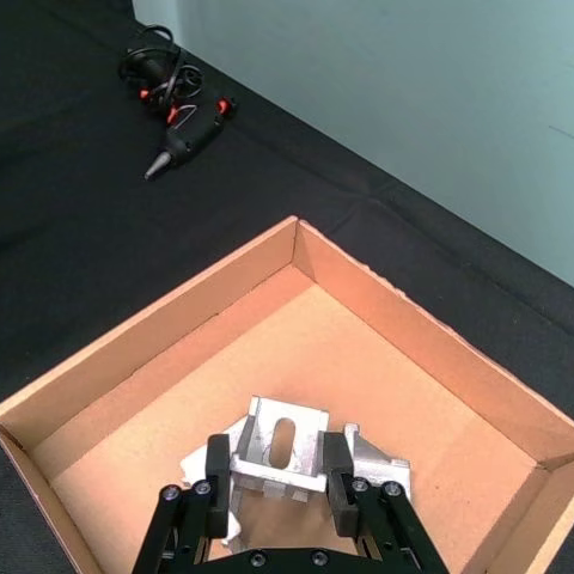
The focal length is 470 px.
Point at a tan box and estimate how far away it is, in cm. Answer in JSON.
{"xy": [288, 322], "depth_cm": 29.2}
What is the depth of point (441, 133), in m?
0.63
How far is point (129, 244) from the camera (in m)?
0.33
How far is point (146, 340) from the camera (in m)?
0.26
